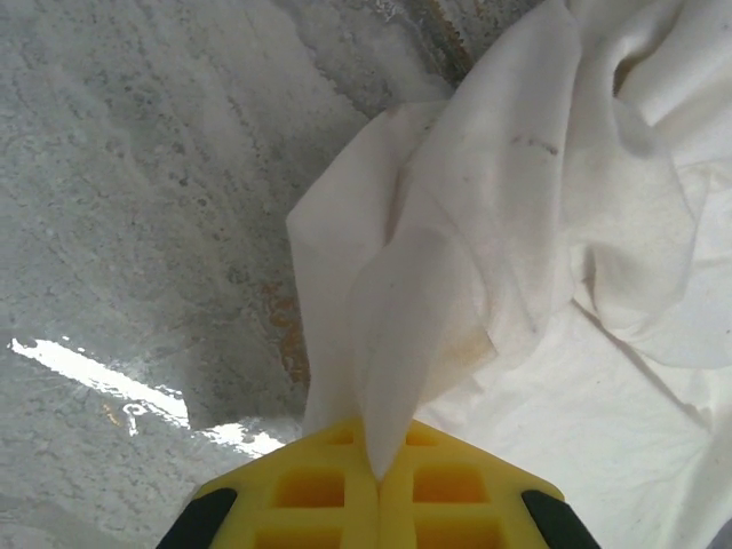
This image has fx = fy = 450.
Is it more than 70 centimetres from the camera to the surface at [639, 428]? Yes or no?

No

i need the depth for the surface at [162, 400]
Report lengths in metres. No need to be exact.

The depth is 0.16 metres.

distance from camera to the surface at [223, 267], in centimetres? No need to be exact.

About 15 centimetres from the camera.

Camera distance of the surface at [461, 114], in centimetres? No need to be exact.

It's 12 centimetres away.

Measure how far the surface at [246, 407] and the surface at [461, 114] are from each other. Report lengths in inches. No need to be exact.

approx 5 inches

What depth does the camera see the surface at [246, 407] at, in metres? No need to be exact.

It's about 0.17 metres away.

